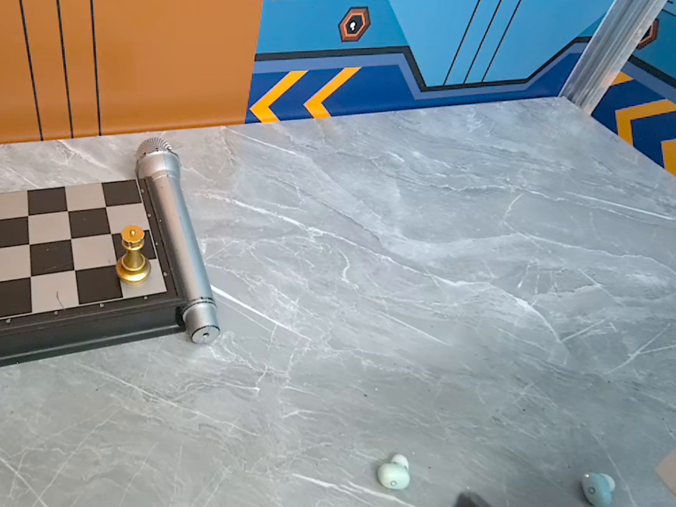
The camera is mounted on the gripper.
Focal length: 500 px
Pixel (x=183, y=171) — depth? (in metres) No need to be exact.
0.56 metres
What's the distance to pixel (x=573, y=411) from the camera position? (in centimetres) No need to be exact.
49 centimetres
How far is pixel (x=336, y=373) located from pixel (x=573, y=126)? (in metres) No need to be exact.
0.61 metres
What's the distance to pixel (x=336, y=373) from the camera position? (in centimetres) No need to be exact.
44 centimetres
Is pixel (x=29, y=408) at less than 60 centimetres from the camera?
Yes
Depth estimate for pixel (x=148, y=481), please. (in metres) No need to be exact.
0.33 metres
